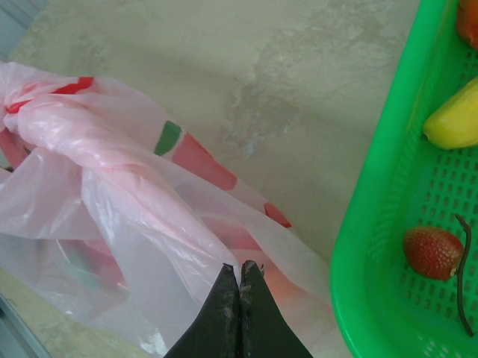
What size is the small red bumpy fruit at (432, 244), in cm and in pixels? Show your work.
Real span: about 3.5 cm
Endpoints: (422, 274), (439, 228)
Span in pixels = sqrt((439 - 422)^2 + (274 - 228)^2) = 49 px
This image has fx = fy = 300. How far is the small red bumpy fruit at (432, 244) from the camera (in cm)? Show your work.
Depth = focal length * real span / span in pixels = 300 * 3.5 / 49 = 21.4 cm
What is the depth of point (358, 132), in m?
0.284
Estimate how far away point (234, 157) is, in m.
0.321
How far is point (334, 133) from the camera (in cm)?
29.2
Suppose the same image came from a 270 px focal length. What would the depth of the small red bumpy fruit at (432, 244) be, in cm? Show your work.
Depth = focal length * real span / span in pixels = 270 * 3.5 / 49 = 19.3 cm
